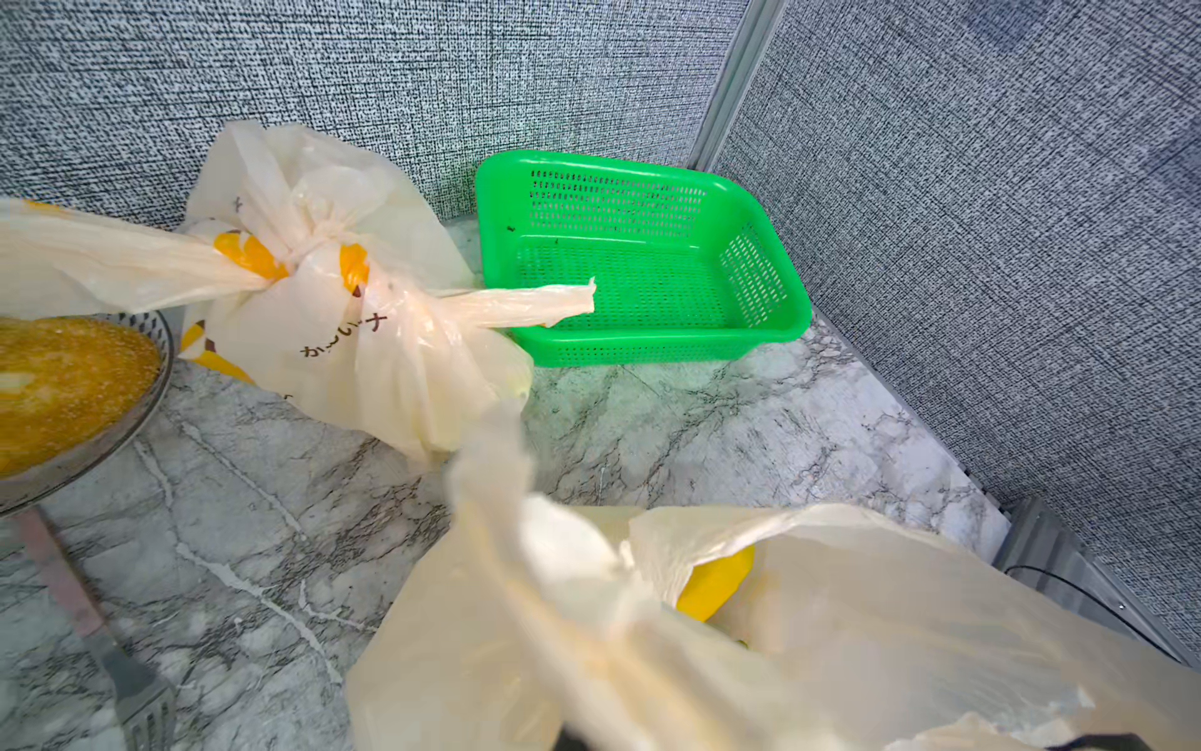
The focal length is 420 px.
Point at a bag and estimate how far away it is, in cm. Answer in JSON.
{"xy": [314, 270], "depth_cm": 20.9}
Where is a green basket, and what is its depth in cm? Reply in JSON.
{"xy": [673, 238], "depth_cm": 61.2}
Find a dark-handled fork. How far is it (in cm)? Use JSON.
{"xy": [144, 692], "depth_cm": 26.3}
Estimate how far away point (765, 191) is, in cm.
71.4
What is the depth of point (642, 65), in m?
0.58
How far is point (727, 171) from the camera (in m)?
0.75
